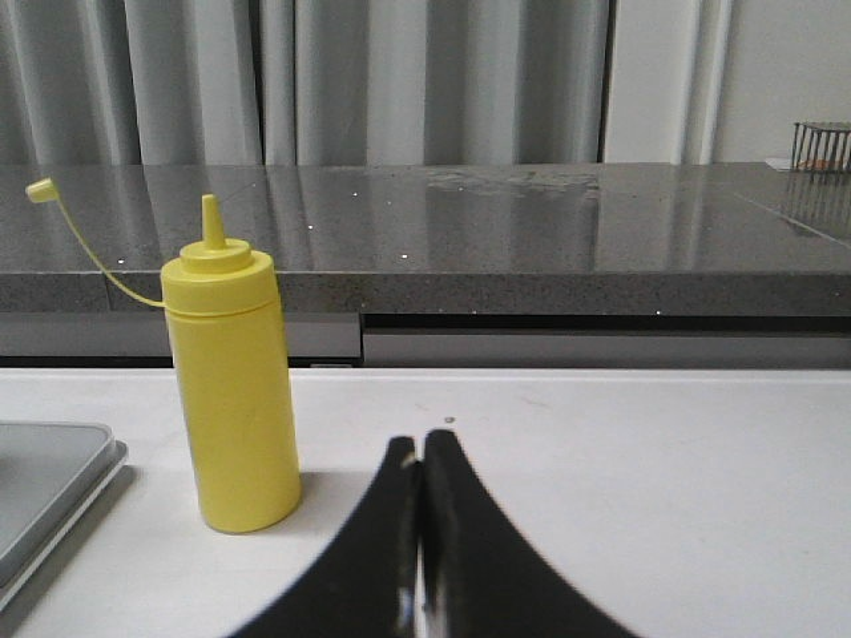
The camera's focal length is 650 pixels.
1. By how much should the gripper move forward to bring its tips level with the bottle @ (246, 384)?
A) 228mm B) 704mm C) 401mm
A
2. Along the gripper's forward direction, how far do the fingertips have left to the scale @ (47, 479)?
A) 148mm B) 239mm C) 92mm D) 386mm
B
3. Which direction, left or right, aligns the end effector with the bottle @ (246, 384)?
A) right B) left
B
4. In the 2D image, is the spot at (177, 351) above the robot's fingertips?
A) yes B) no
A
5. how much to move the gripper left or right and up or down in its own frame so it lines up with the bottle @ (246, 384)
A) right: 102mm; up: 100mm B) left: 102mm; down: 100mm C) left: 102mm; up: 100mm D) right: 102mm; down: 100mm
B
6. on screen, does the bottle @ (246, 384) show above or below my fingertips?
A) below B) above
B
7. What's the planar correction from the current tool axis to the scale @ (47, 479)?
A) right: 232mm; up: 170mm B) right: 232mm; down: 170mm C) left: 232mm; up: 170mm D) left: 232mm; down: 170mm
D
